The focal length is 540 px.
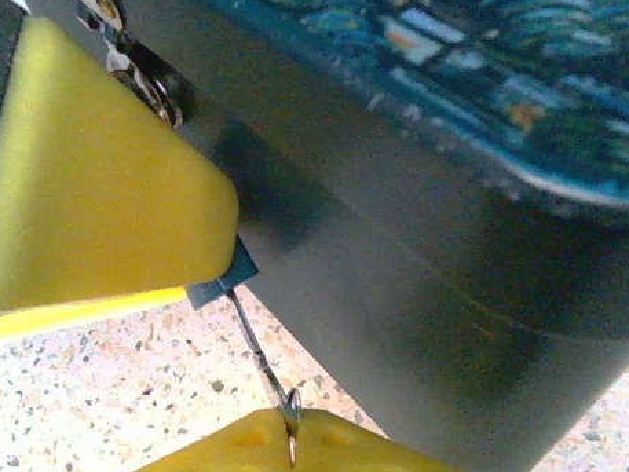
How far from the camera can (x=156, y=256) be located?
71 mm

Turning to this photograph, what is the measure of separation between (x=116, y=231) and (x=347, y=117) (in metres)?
0.032

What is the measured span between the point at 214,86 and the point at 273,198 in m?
0.023

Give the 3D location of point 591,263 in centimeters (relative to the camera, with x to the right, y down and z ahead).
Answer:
(2.3, 0.2, 4.5)

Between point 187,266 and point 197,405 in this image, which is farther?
point 197,405

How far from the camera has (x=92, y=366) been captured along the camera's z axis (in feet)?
0.554

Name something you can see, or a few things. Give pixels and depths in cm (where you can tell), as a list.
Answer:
- padlock [242, 269]: 8.8 cm
- key [259, 347]

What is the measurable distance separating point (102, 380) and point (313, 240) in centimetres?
11.2

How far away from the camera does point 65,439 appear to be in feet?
0.527

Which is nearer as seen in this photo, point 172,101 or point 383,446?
point 383,446

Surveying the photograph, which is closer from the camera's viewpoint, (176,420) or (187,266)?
(187,266)

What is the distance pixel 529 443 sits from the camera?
0.086 meters

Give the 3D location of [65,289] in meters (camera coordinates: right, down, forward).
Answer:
(-0.028, 0.006, 0.059)

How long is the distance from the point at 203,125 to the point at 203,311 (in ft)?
0.283

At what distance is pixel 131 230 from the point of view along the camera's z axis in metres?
0.067

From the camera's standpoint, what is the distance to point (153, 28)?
78 mm

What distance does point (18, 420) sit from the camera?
0.548ft

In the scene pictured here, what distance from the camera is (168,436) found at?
0.154 m
